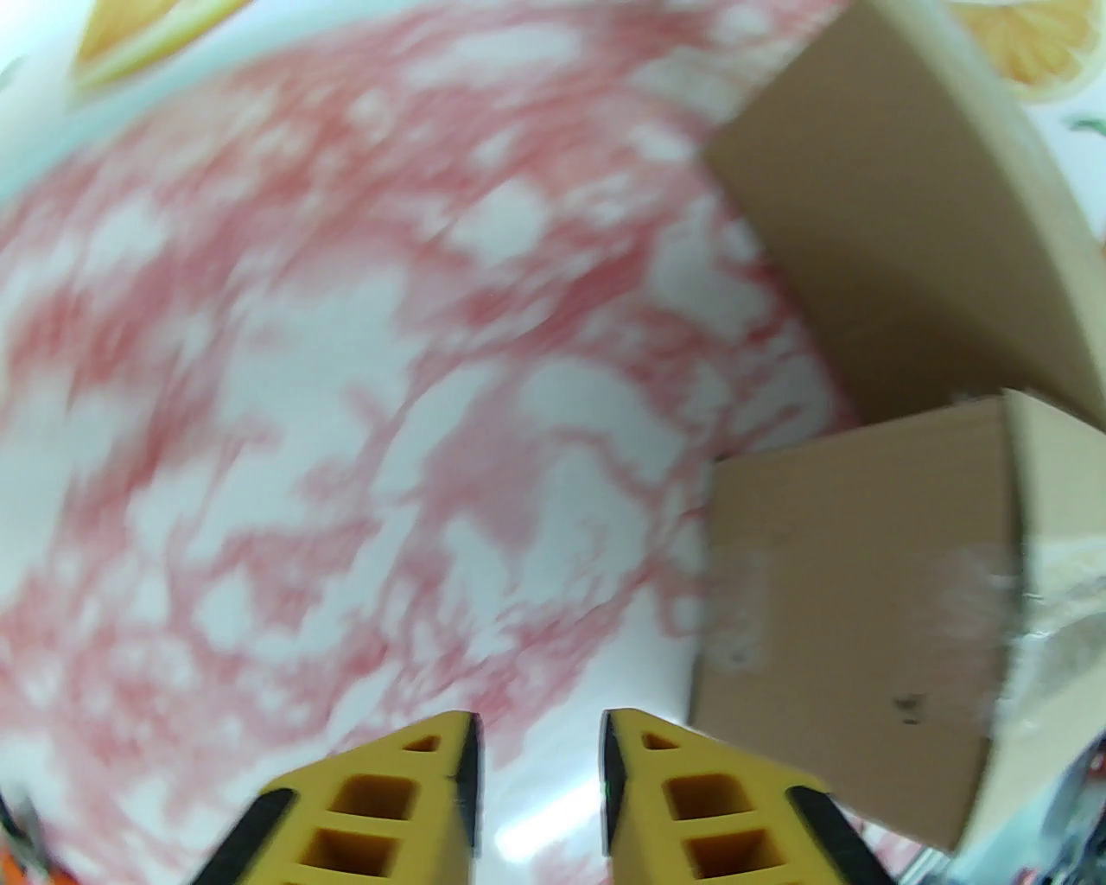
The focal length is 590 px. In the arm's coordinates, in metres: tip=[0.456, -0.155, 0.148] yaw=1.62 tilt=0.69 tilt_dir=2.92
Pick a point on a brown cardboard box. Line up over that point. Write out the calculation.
Brown cardboard box: at (904, 640)
Where the gripper would land: (433, 621)
Gap right in the image ≈ 0.123 m
Gap up in the image ≈ -0.004 m
Image right, in the arm's axes = (cos(yaw), sin(yaw)) = (cos(1.62), sin(1.62)) = (-0.049, 0.999)
Image up, in the arm's axes = (-sin(yaw), cos(yaw)) = (-0.999, -0.049)
Move = gap right × image right + gap up × image up = 0.123 × (-0.049, 0.999) + (-0.004) × (-0.999, -0.049) = (-0.002, 0.123) m
Goal = tip + move = (0.456, -0.155) + (-0.002, 0.123) = (0.454, -0.032) m
Length of the move = √((-0.002)² + 0.123²) = 0.123 m
Lined up already (within 0.02 m)? 0.123 ≥ 0.02, so no
